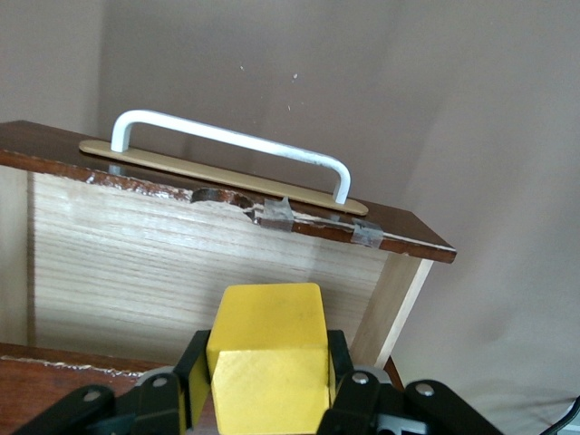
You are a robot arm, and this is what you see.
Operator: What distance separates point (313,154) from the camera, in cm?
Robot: 24.5 centimeters
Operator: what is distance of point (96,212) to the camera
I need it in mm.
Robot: 276 millimeters
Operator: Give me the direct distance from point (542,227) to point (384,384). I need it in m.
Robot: 0.460 meters
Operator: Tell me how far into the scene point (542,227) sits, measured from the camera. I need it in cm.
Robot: 46.2 centimeters
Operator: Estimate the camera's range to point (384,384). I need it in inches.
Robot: 4.6 inches
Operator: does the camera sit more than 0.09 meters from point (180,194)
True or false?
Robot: true
